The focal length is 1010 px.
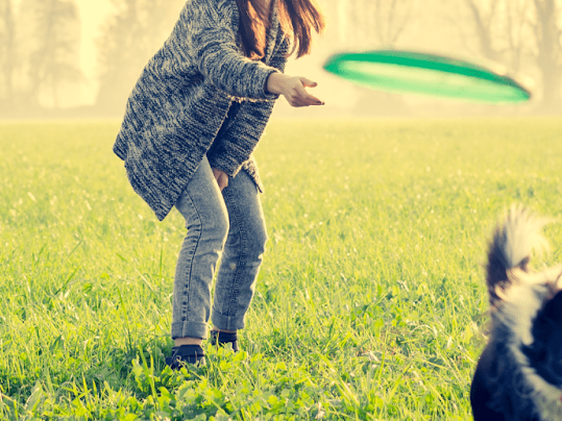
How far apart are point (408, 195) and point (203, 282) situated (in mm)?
6884

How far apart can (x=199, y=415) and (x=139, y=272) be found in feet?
9.12

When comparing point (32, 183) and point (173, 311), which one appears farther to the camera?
point (32, 183)

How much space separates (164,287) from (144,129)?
1.83m

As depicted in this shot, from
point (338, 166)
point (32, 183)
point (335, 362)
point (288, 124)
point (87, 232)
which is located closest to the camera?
point (335, 362)

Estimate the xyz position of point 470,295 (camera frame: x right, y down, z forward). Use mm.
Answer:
(1164, 523, 6164)

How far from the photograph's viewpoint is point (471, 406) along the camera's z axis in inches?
144

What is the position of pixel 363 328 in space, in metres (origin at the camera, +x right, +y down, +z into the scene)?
(0.45, 0.65, 5.50)

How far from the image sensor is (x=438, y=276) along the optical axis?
6705 millimetres

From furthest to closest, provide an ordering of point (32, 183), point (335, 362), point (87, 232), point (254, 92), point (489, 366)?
point (32, 183), point (87, 232), point (335, 362), point (254, 92), point (489, 366)

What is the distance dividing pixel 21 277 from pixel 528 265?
3.68m

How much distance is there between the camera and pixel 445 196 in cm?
1135

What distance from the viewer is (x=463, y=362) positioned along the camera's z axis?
193 inches

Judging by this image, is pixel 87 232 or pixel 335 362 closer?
pixel 335 362

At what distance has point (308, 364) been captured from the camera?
4888mm

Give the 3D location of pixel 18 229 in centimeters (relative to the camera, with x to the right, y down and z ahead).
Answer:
(-228, 17, 879)

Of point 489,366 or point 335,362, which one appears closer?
point 489,366

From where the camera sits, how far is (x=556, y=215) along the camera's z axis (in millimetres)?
9841

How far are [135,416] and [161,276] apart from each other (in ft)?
8.73

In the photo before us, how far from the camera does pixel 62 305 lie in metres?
5.88

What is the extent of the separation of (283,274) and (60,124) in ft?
123

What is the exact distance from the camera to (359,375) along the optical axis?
15.4 feet

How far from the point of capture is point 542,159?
663 inches
